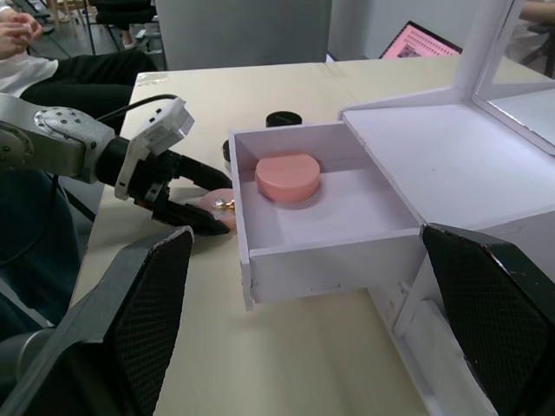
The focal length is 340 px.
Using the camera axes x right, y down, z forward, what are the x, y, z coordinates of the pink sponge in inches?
0.4, -0.9, 10.7

